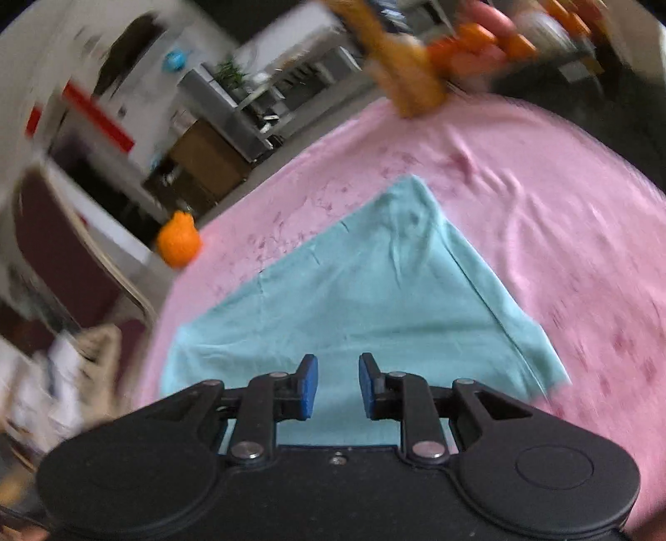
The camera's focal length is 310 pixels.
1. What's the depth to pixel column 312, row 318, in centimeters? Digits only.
26.7
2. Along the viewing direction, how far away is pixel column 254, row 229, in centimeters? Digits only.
48.2
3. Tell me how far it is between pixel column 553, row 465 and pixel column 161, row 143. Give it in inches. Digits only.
119.0
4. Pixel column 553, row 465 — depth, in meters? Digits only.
0.043
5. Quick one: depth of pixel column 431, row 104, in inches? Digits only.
14.3
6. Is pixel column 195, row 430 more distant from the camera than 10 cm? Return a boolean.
false
